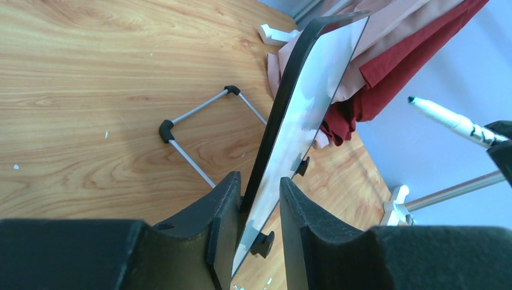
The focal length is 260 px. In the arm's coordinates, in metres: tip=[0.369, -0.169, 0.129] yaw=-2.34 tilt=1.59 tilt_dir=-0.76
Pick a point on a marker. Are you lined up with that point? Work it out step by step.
Marker: pixel (456, 122)
Spot straight below the gripper: (259, 180)
Gap right in the picture ≈ 0.063 m
Gap up in the picture ≈ 0.023 m
Picture right, in the arm's axes = (cos(yaw), sin(yaw)) = (cos(-2.34), sin(-2.34)) = (-0.696, -0.718)
Picture up, in the arm's axes = (-sin(yaw), cos(yaw)) = (0.718, -0.696)
Move = gap right × picture right + gap up × picture up = 0.063 × (-0.696, -0.718) + 0.023 × (0.718, -0.696) = (-0.027, -0.061) m
Target = tip + move = (0.369, -0.169) + (-0.027, -0.061) = (0.342, -0.230) m
Distance to move = √((-0.027)² + (-0.061)²) = 0.067 m
Lined up (within 0.02 m)? 0.067 ≥ 0.02, so no
